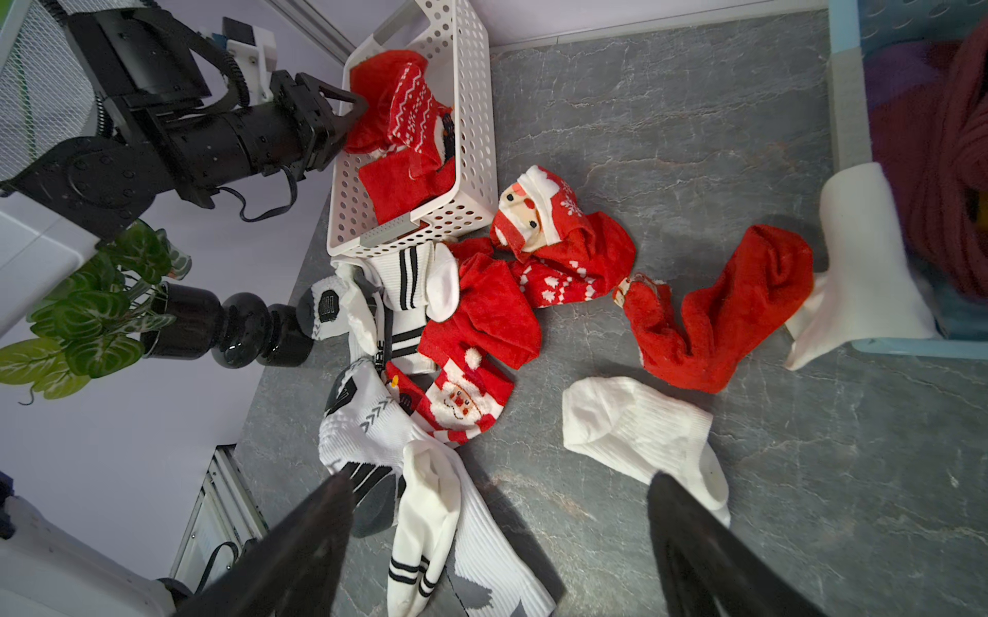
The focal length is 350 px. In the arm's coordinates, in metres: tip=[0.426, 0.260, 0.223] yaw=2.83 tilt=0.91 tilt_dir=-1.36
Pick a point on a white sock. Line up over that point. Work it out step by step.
White sock: at (636, 427)
Going straight down, the gripper lands at: (640, 445)
Offset right in the picture: about -0.001 m
Offset up in the picture: about 0.011 m
Picture right, in the arm's axes = (cos(yaw), sin(yaw)) = (cos(2.83), sin(2.83)) = (-0.952, 0.307)
Picture up, in the arm's axes = (-sin(yaw), cos(yaw)) = (-0.307, -0.952)
Move = offset right * picture right + offset up * picture up = -0.001 * (-0.952, 0.307) + 0.011 * (-0.307, -0.952) = (-0.002, -0.011) m
Goal = tip + move = (0.426, 0.260) + (-0.002, -0.011) = (0.424, 0.249) m
Distance to move = sqrt((-0.002)^2 + (-0.011)^2) = 0.011 m
Lined up to begin with (within 0.02 m)? 0.011 < 0.02, so yes
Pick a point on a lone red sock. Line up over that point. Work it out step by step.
Lone red sock: at (738, 309)
Going straight down, the gripper lands at: (640, 445)
Offset right in the picture: about 0.070 m
Offset up in the picture: about 0.078 m
Picture right, in the arm's axes = (cos(yaw), sin(yaw)) = (cos(2.83), sin(2.83)) = (-0.952, 0.307)
Picture up, in the arm's axes = (-sin(yaw), cos(yaw)) = (-0.307, -0.952)
Move = offset right * picture right + offset up * picture up = 0.070 * (-0.952, 0.307) + 0.078 * (-0.307, -0.952) = (-0.091, -0.053) m
Goal = tip + move = (0.426, 0.260) + (-0.091, -0.053) = (0.335, 0.207) m
Distance to move = sqrt((-0.091)^2 + (-0.053)^2) = 0.105 m
Lined up to begin with (within 0.02 m)? 0.105 >= 0.02, so no
